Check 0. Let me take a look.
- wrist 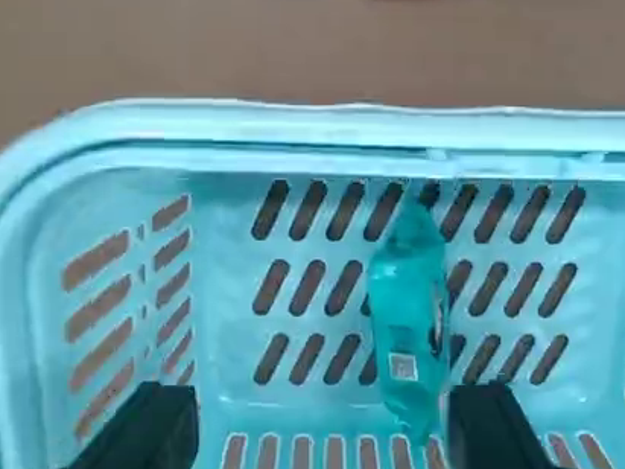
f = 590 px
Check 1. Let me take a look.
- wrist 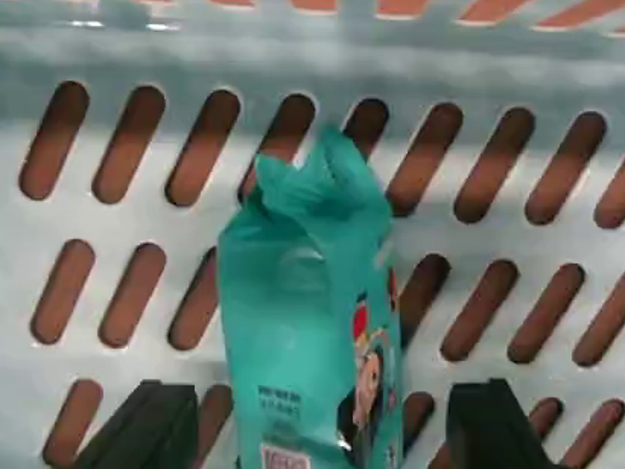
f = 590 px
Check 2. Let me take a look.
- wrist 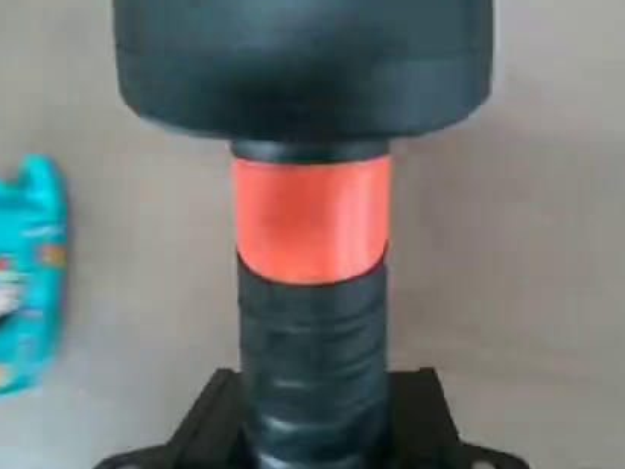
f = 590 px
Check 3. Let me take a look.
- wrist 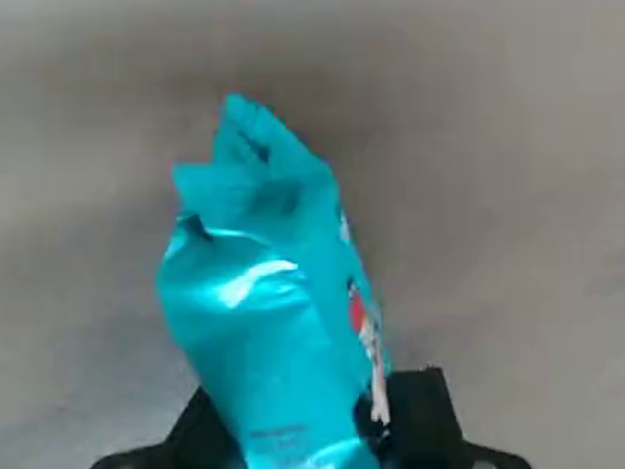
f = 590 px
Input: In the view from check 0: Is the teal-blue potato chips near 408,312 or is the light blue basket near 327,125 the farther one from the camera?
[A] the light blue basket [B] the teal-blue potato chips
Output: B
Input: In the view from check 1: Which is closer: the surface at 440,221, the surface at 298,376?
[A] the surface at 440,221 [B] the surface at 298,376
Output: B
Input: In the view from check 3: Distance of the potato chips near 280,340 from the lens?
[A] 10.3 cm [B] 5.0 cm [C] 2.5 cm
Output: A
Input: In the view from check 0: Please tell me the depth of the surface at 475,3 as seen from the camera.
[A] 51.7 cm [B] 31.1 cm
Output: B
